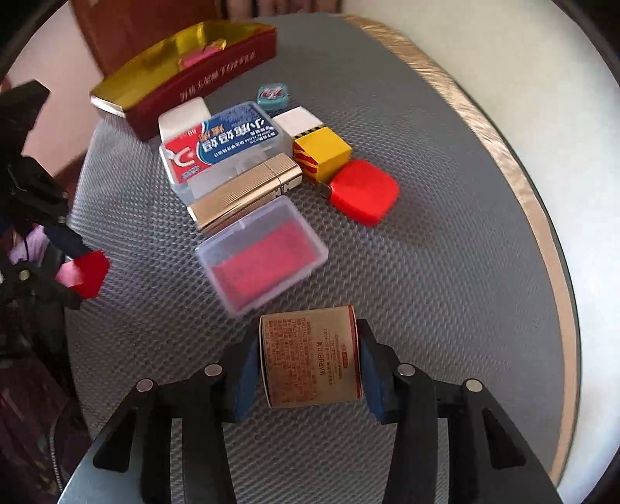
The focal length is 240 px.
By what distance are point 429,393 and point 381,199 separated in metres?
0.149

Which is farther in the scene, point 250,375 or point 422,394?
point 250,375

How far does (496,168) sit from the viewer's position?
22.0 cm

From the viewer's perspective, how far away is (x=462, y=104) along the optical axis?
259 millimetres

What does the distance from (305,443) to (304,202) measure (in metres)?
0.191

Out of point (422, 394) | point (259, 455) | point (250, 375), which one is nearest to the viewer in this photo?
point (422, 394)

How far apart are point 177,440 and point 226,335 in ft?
0.348

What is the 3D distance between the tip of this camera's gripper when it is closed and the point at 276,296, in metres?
0.046

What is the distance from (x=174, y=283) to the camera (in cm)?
17.0

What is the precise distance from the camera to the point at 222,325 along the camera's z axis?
0.163 meters

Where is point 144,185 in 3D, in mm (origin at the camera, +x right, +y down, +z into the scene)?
(-167, -79, 192)

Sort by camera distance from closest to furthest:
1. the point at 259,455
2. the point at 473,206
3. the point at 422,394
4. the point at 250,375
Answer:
the point at 422,394 < the point at 250,375 < the point at 259,455 < the point at 473,206

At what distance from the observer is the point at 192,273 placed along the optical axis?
6.80 inches

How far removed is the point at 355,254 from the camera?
18.1 centimetres

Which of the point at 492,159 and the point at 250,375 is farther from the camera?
the point at 492,159

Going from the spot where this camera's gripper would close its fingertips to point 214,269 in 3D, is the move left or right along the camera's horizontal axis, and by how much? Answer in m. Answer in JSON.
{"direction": "left", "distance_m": 0.069}

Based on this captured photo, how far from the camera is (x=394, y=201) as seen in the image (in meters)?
0.179

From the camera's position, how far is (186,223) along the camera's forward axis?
18.4 centimetres

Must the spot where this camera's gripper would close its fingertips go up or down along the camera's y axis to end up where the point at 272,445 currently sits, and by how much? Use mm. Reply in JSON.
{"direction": "down", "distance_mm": 100}

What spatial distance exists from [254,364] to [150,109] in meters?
0.259

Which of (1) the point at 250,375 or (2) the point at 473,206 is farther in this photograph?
(2) the point at 473,206

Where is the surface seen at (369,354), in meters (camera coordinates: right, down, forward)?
(0.025, 0.037, 0.090)

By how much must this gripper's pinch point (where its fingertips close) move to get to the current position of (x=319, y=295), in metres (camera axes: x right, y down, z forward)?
(0.007, -0.013, 0.042)

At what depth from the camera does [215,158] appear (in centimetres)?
16.1

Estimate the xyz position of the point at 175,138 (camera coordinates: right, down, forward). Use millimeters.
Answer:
(-119, -111, 168)

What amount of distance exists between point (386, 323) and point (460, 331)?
70mm

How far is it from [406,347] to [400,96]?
12.00 inches
